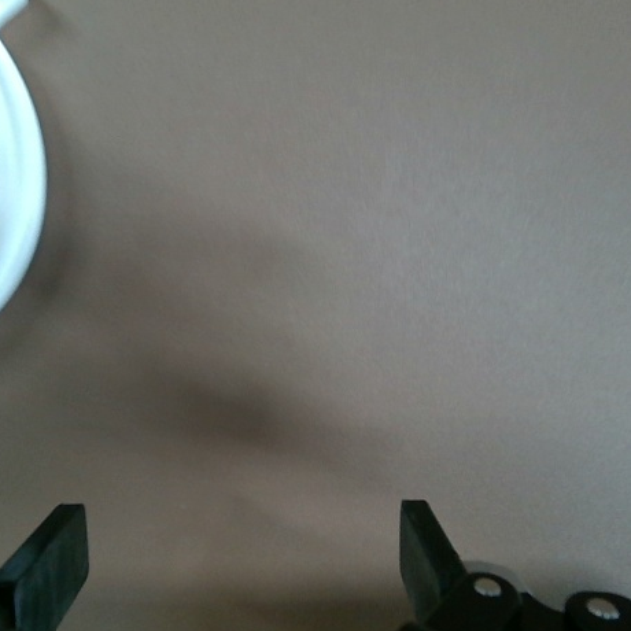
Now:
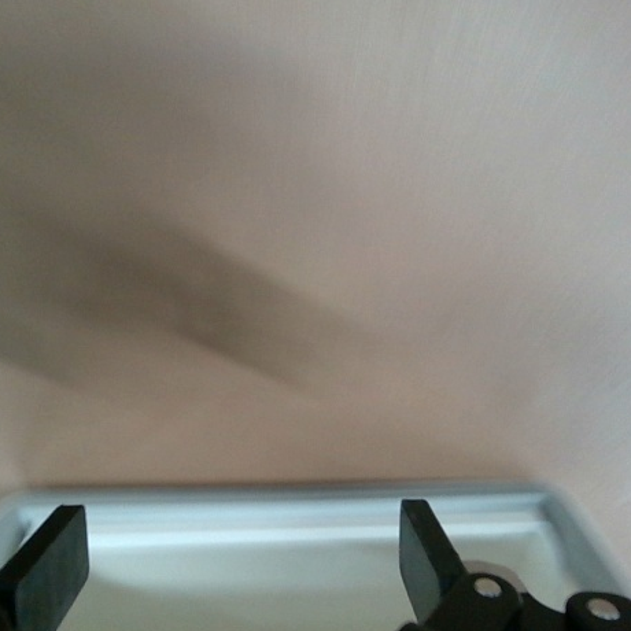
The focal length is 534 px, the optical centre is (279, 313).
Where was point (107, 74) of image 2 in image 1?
[217, 592]
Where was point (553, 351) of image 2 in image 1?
out of view
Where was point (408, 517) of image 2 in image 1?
on the gripper
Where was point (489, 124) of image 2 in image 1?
hidden
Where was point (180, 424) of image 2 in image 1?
out of view
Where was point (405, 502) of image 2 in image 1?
on the gripper
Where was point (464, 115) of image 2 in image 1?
hidden
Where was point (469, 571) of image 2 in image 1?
on the gripper
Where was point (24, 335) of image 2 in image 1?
out of view
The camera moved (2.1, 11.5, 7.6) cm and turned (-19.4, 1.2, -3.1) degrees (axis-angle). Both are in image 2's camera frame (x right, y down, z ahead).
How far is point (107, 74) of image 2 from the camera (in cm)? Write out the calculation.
Match in image 1: (217, 592)
Lens distortion: small
Corrected for the turn = (217, 592) rotated by (19.4, -1.2, 3.1) degrees = (204, 387)
Shift in y = 387 - 74 = 313 px
Pixels from centre = 387 - 313 = 74 px
Depth = (focal length * move down - pixels from centre * move ahead) / shift = (534 * 11.5 - 74 * 7.6) / 313 = (6141 - 562.4) / 313 = 5578.6 / 313 = 17.8 cm
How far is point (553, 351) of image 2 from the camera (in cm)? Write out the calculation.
Match in image 1: out of view, so can't triangulate
Depth: about 23.1 cm
